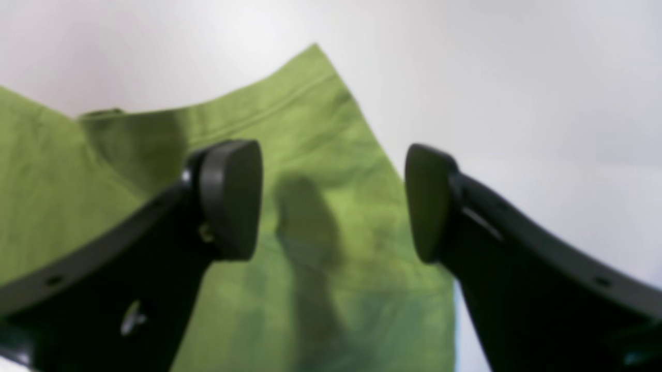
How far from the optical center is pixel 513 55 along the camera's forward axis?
0.127 meters

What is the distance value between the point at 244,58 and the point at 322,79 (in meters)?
0.043

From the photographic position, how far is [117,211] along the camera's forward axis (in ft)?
0.527

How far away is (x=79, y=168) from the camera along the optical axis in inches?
6.37

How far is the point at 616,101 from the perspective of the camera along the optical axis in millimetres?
122

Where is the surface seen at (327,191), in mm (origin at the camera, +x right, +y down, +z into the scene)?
(-2, 3, 142)

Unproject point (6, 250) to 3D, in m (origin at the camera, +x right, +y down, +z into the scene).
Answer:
(-0.203, 0.040, 0.172)

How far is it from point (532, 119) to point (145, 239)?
153 mm

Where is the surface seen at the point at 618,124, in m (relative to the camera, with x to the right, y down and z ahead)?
(0.125, -0.027, 0.122)

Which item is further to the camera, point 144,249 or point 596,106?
point 596,106

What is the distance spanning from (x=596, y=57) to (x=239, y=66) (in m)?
0.165

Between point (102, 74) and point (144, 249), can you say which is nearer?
point (144, 249)

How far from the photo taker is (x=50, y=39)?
0.159 metres

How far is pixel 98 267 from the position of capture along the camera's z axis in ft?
0.164

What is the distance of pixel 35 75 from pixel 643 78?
0.311m

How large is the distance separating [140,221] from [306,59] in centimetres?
10.7

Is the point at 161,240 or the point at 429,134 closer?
the point at 161,240

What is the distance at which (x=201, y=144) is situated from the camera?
0.491 feet

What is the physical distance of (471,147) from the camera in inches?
5.21

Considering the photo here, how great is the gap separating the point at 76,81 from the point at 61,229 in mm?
88

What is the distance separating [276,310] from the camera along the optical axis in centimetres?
15.0
